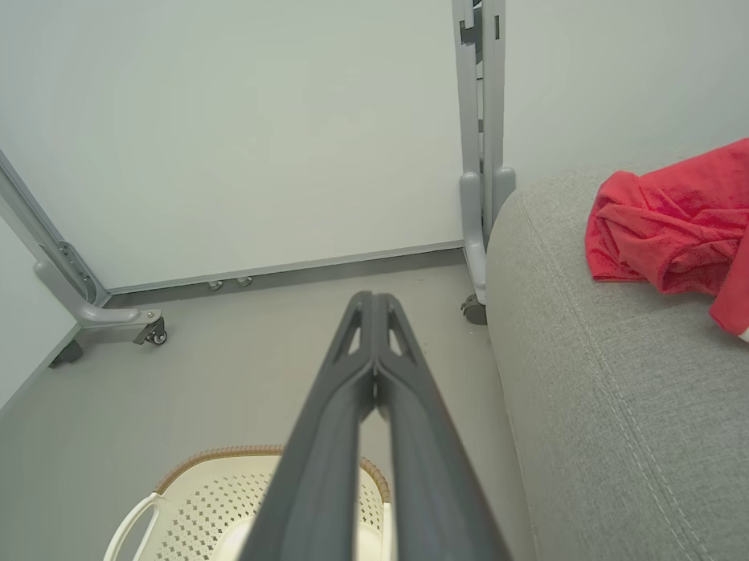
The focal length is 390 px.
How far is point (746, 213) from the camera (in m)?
0.240
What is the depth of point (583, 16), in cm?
63.4
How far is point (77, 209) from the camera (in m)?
0.933
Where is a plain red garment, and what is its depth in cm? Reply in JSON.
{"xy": [669, 217], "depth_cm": 26.6}
